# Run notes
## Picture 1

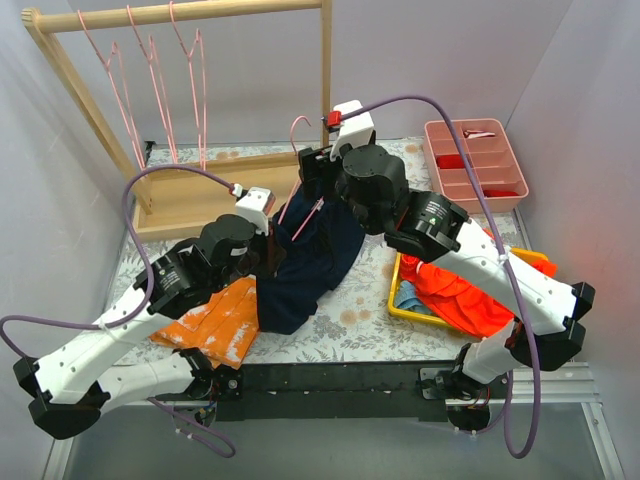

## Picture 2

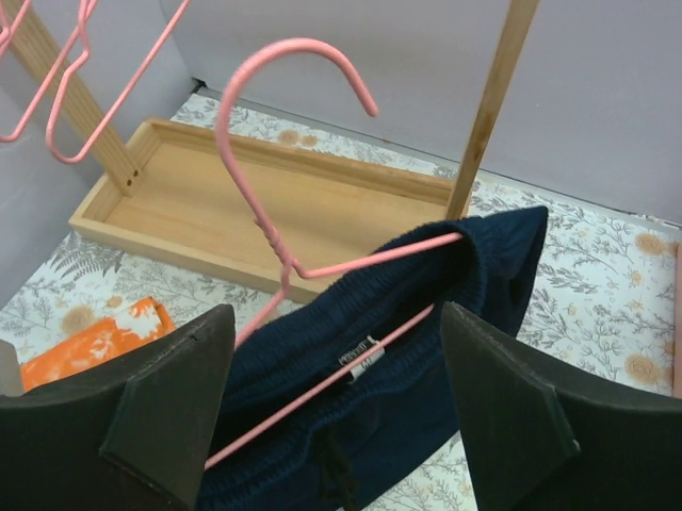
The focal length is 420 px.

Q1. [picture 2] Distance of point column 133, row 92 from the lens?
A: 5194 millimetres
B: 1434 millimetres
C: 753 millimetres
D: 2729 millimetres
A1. C

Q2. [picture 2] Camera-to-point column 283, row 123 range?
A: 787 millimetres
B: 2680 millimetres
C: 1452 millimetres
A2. A

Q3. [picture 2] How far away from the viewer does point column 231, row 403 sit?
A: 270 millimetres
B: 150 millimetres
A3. A

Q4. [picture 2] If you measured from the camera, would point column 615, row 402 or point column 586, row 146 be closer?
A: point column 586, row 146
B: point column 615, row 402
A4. B

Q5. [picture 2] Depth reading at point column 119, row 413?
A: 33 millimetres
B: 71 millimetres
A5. B

